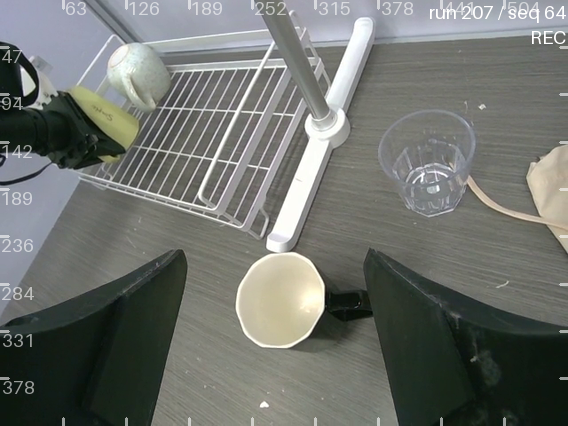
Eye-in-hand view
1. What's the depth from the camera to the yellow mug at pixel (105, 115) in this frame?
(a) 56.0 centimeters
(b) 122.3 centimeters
a
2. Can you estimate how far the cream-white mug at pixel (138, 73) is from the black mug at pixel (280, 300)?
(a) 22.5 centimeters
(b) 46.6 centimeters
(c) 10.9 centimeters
b
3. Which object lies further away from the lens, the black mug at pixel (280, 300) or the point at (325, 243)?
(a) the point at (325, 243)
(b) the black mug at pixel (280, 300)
a
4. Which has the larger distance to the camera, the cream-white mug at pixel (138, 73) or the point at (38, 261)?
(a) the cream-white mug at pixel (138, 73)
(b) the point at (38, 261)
b
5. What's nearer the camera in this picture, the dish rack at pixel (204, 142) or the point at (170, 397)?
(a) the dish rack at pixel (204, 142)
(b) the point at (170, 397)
b
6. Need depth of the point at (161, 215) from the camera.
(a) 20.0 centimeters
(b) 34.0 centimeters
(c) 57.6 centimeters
c
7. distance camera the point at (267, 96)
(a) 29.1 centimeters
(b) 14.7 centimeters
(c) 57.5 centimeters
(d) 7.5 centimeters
c
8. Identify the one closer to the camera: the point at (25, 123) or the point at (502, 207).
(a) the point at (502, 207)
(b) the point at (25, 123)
a
